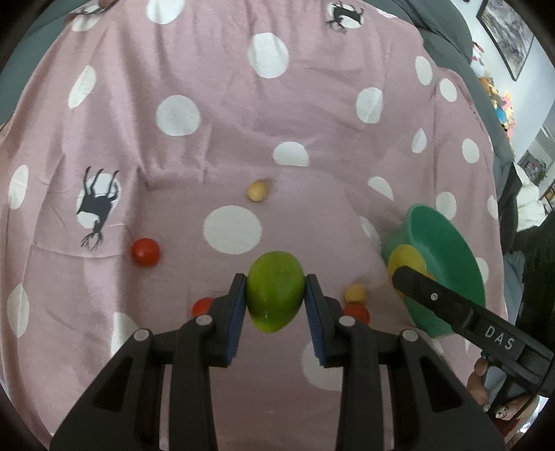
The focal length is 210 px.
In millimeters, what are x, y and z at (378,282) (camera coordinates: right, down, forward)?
(119, 65, 225)

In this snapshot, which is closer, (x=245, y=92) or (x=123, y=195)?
(x=123, y=195)

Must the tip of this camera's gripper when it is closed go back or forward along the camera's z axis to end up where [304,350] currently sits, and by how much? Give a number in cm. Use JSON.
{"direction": "forward", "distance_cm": 5.0}

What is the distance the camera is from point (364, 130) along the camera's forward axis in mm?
349

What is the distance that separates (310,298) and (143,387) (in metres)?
0.08

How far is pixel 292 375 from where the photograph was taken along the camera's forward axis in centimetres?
16.1

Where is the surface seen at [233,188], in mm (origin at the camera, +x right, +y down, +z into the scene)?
(-60, -52, 279)

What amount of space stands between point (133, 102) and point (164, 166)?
0.10 m

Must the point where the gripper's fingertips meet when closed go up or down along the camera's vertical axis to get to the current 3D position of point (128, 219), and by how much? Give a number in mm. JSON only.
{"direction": "up", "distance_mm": 43}

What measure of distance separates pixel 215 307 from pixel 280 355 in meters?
0.12

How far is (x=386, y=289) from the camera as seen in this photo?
0.22m

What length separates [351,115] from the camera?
0.32 m

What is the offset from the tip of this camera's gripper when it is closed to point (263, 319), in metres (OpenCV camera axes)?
(-0.007, 0.012, -0.029)

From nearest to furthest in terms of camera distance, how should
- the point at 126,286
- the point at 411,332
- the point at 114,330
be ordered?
1. the point at 411,332
2. the point at 114,330
3. the point at 126,286

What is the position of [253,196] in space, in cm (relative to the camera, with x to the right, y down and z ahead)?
(-3.2, -4.0, 27.6)

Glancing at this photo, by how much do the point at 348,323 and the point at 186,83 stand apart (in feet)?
1.11

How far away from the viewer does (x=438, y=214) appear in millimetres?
282

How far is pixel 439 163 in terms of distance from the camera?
1.315ft

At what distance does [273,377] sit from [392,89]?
1.532 feet

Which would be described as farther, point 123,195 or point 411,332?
point 123,195

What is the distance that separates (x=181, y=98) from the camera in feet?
0.81

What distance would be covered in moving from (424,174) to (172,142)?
0.53m

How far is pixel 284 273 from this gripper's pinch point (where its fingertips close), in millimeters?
27

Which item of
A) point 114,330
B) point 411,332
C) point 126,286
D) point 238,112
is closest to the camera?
point 411,332

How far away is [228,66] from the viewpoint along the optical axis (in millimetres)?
236

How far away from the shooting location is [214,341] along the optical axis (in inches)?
2.77
